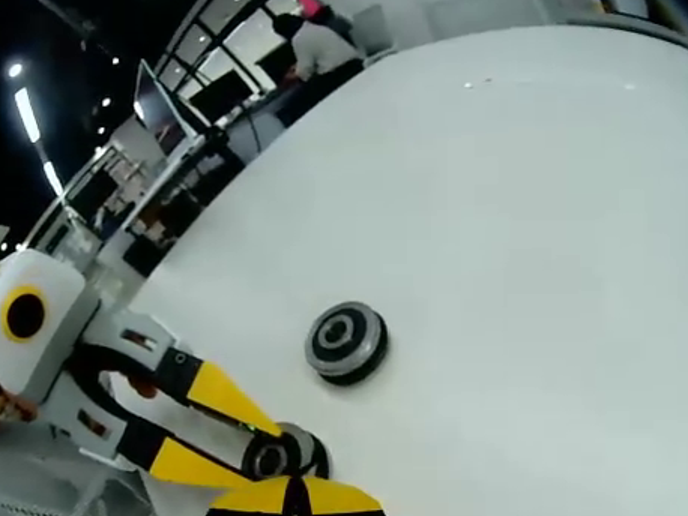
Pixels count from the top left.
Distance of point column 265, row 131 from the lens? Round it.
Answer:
1.88m.
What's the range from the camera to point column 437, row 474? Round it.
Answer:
0.10m.
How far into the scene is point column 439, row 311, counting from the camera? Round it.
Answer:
0.16m.
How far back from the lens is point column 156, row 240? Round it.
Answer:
3.18m.
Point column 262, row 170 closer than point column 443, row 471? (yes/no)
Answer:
No.
